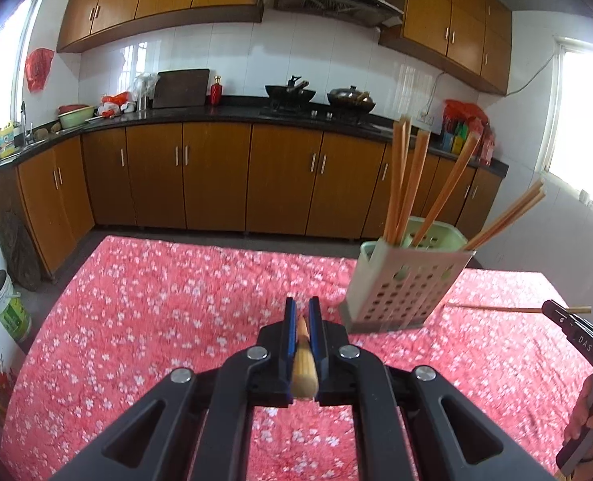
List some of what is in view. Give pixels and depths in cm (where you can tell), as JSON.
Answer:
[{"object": "white bucket", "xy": [7, 300]}, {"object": "pale green perforated utensil holder", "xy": [407, 288], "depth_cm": 25.9}, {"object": "wooden chopstick", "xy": [304, 368]}, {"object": "red floral tablecloth", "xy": [163, 304], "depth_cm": 28.8}]

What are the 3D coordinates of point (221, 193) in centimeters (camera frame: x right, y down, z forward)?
(-43.4, -27.4, 136.6)

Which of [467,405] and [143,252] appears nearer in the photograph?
[467,405]

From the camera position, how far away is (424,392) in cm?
5.5

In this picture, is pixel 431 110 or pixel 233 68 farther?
pixel 431 110

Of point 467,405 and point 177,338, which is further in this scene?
point 177,338

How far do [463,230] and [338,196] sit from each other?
3.779 feet

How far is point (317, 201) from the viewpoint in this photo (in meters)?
1.463

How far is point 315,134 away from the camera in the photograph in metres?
1.232

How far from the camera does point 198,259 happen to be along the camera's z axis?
375mm

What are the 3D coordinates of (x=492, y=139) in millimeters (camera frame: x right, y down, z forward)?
(1541, -811, 1360)

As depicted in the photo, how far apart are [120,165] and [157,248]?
1238 mm

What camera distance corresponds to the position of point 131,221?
1.385 m

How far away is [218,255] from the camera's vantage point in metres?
0.393

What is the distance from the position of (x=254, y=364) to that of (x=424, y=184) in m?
1.672

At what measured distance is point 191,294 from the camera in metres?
0.313

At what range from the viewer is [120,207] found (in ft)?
4.315

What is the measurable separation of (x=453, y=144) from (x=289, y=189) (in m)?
1.453
